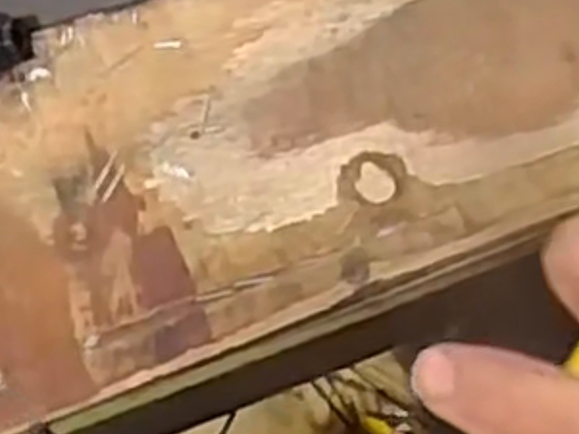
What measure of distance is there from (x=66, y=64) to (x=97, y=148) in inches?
1.73

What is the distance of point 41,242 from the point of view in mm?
435

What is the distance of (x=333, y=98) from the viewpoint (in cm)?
44.9

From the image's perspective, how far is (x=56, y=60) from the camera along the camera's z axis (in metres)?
0.47

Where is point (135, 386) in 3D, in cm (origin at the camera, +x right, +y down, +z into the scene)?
(-5.1, 5.7, 40.3)

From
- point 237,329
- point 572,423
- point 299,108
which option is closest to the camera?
point 572,423

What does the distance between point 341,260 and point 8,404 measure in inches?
4.72

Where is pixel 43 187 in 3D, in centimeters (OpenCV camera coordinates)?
(-9.1, -1.2, 44.7)

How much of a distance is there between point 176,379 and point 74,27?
0.521ft

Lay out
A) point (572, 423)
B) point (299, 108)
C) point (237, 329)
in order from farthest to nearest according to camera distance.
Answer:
point (299, 108), point (237, 329), point (572, 423)

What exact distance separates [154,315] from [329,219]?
6.9 centimetres

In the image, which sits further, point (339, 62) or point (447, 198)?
point (339, 62)

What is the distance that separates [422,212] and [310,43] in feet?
0.30

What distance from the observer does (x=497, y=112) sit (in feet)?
1.41

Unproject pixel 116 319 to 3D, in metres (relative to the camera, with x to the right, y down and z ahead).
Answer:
(-0.059, 0.035, 0.416)

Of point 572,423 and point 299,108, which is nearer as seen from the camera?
point 572,423

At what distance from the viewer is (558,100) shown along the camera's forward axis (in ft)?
1.40

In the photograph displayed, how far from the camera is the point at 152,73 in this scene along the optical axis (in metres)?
0.47

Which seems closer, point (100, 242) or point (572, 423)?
point (572, 423)

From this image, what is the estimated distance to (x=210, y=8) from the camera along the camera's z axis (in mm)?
476

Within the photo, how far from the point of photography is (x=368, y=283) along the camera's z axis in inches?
15.97

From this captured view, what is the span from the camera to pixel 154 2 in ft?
1.58

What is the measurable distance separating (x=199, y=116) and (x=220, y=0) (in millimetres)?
55
